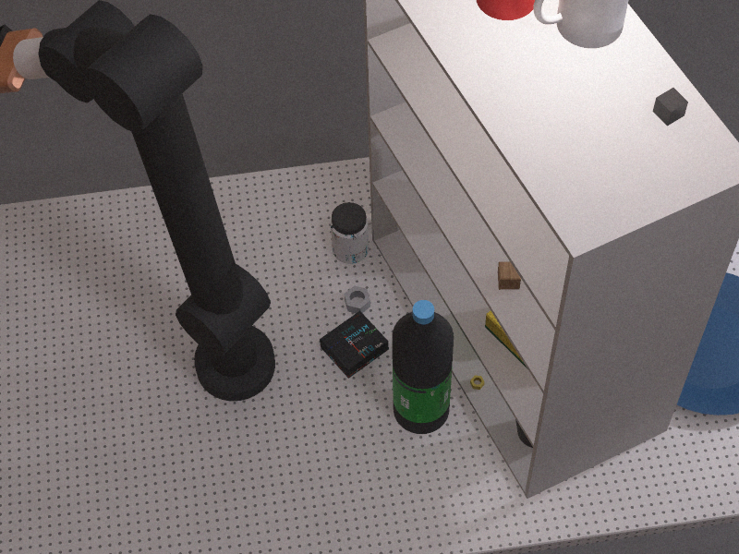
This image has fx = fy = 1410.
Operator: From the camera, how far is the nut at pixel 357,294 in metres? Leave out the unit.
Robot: 2.3
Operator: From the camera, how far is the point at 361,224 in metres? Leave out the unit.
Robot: 2.3
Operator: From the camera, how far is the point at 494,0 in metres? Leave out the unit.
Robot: 1.7
